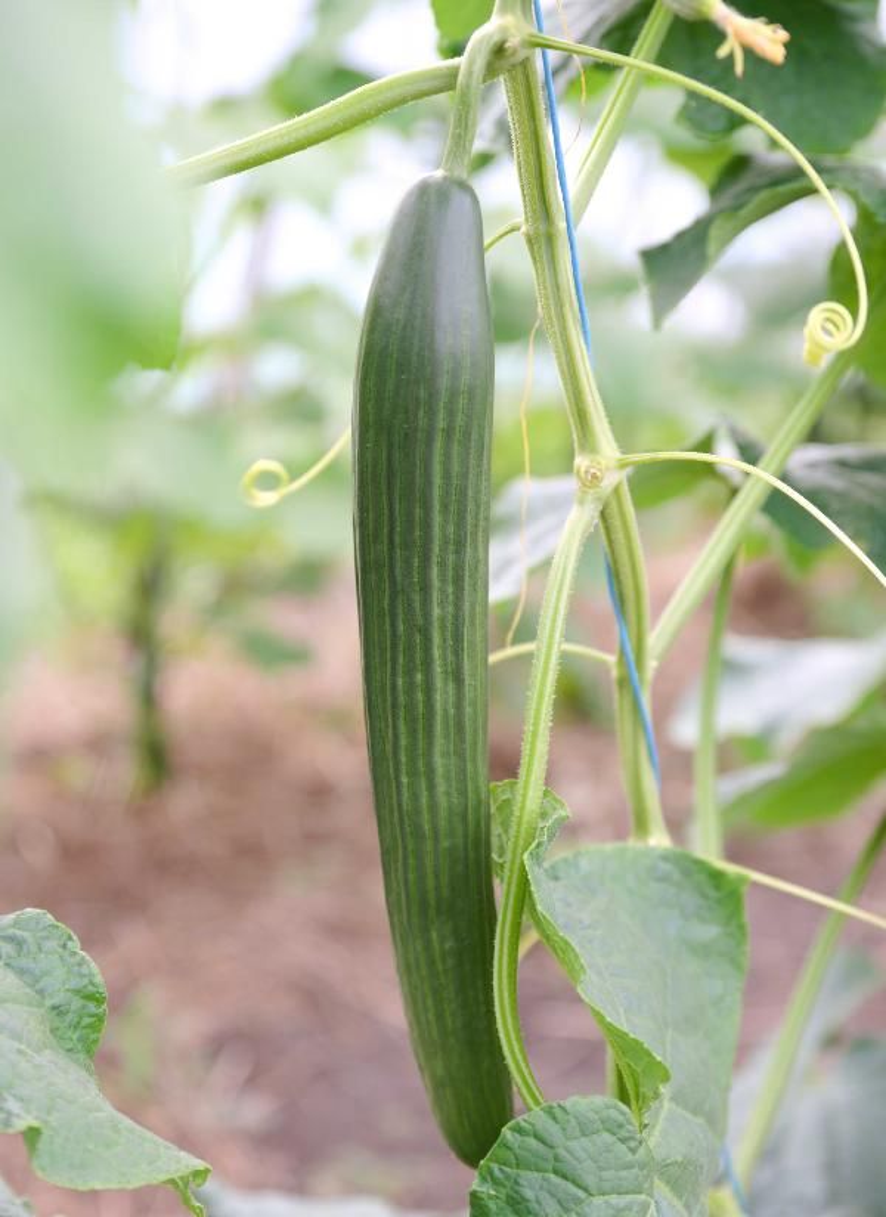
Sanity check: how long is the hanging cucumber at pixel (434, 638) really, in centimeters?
29.1 cm.

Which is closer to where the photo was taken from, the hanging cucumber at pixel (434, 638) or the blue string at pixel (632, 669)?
The hanging cucumber.

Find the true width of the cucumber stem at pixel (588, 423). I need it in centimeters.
1.1 cm.

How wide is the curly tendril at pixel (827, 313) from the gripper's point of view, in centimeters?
0.3 cm.

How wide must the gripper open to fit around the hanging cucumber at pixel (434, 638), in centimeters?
3.7 cm.

